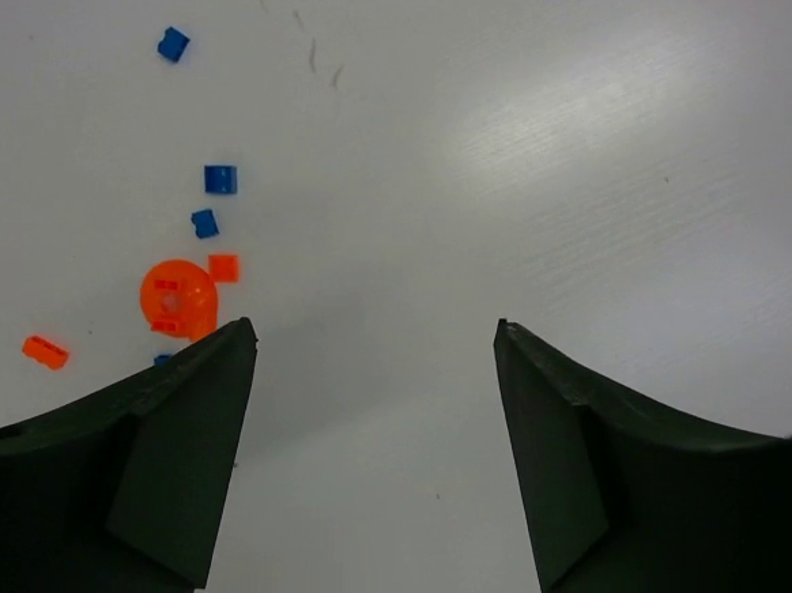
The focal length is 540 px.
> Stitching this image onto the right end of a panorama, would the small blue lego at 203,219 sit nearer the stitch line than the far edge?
Yes.
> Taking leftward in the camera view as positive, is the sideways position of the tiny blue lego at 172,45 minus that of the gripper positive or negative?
Positive.
